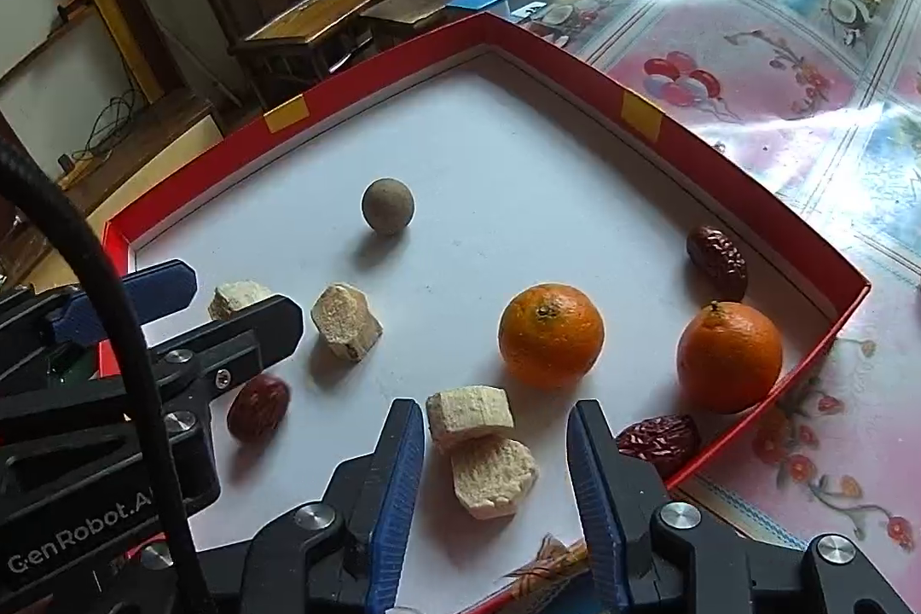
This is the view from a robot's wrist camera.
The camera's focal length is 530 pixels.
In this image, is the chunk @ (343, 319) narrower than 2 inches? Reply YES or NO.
YES
